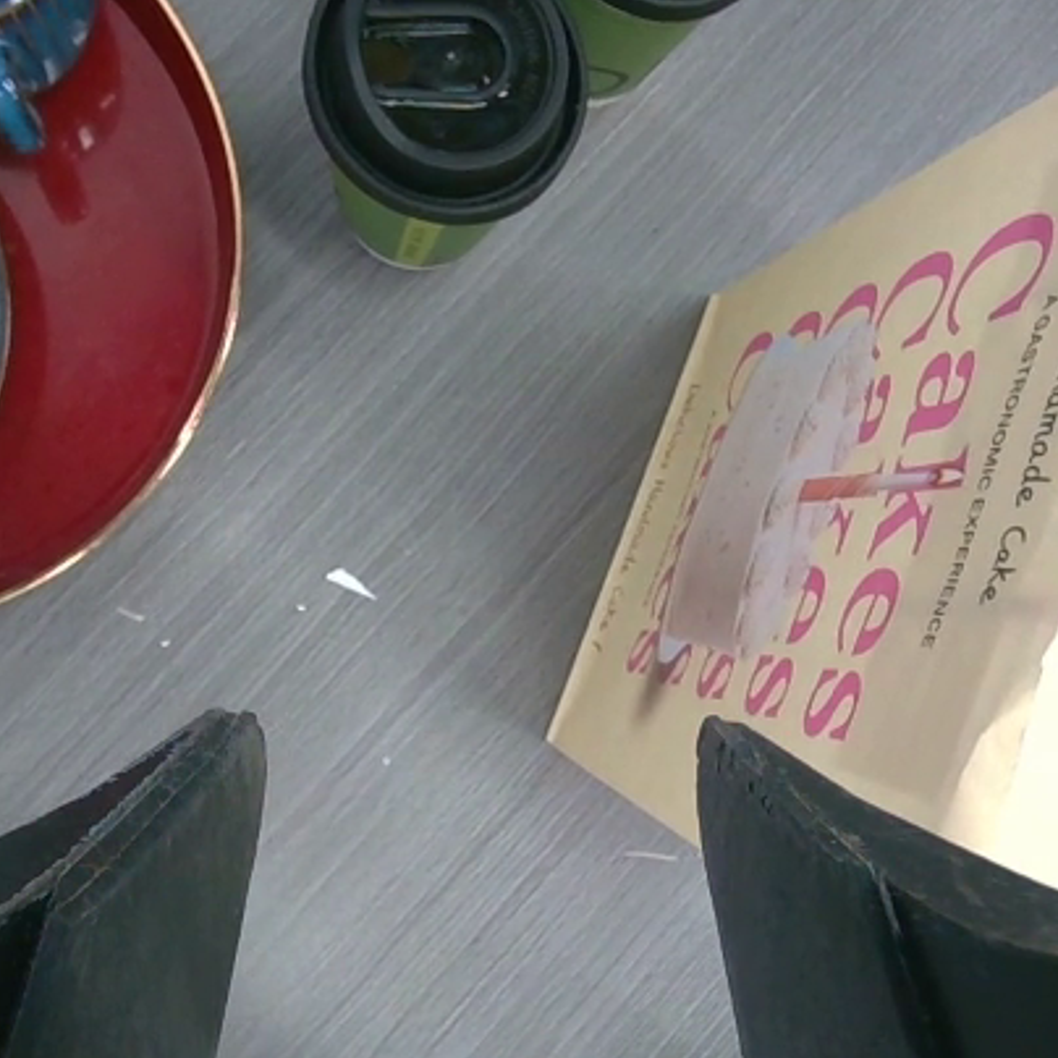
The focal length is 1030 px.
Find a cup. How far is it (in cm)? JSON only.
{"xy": [441, 79], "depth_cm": 30.6}
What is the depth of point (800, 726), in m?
0.256
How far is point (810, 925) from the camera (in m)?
0.099
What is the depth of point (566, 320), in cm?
44.0
